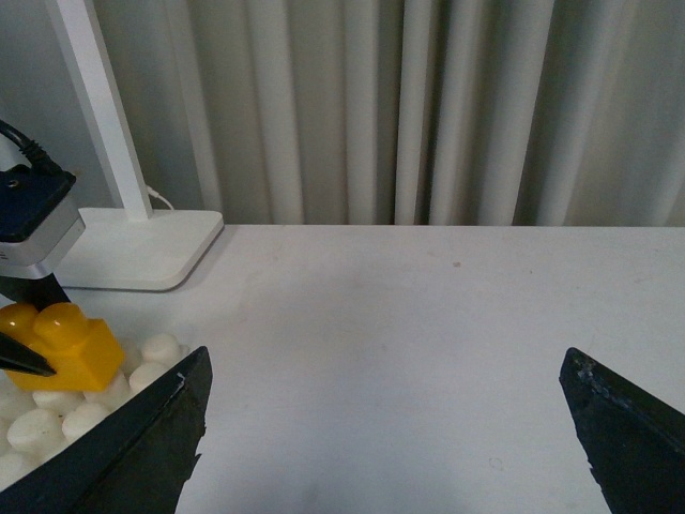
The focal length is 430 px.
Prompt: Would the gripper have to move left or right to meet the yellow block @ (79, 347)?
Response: left

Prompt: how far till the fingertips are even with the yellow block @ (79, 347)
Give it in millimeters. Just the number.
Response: 123

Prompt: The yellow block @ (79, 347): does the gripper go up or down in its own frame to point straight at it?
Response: down

